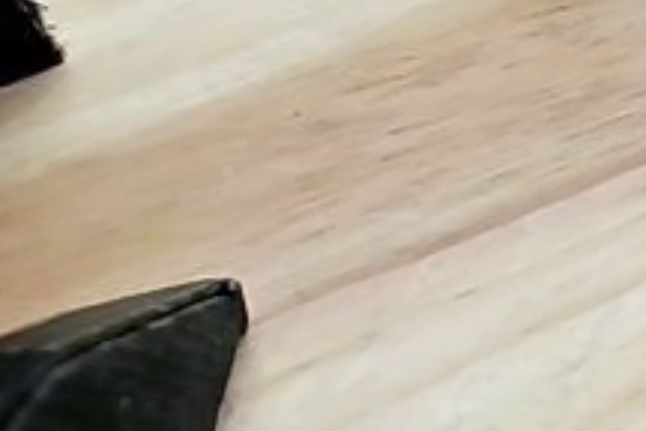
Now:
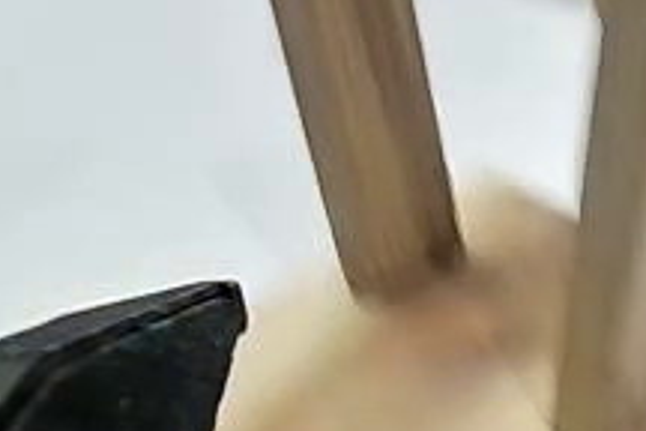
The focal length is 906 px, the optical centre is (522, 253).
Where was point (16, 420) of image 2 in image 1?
on the gripper
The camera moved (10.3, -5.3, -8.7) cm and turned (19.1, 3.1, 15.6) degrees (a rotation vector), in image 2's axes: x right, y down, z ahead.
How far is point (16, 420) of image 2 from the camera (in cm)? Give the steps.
Match in image 1: it moves with the camera, so can't triangulate
Depth by eye ≈ 6.3 cm
